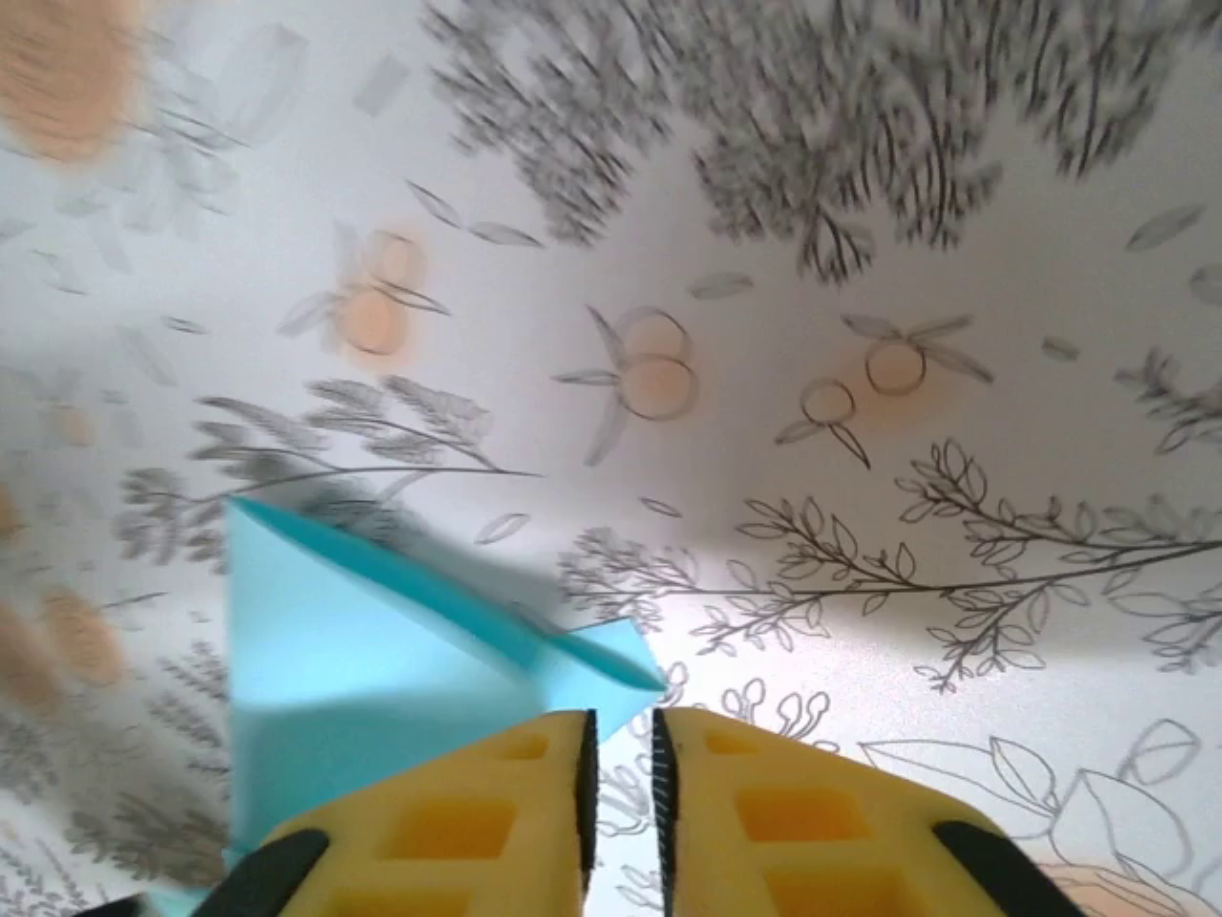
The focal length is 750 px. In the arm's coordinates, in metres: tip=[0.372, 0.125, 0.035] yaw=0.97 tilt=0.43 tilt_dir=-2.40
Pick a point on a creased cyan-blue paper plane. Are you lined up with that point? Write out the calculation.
Creased cyan-blue paper plane: at (371, 667)
Where the gripper would land: (687, 641)
Offset right in the picture: about -0.055 m
Offset up in the picture: about -0.013 m
Picture right, in the arm's axes = (cos(yaw), sin(yaw)) = (cos(0.97), sin(0.97)) = (0.565, 0.825)
Picture up, in the arm's axes = (-sin(yaw), cos(yaw)) = (-0.825, 0.565)
Move = offset right * picture right + offset up * picture up = -0.055 * (0.565, 0.825) + (-0.013) * (-0.825, 0.565) = (-0.020, -0.053) m
New position = tip + move = (0.372, 0.125) + (-0.020, -0.053) = (0.352, 0.072) m
Distance to move = sqrt((-0.020)^2 + (-0.053)^2) = 0.057 m
Lined up (within 0.02 m)? 0.057 >= 0.02, so no
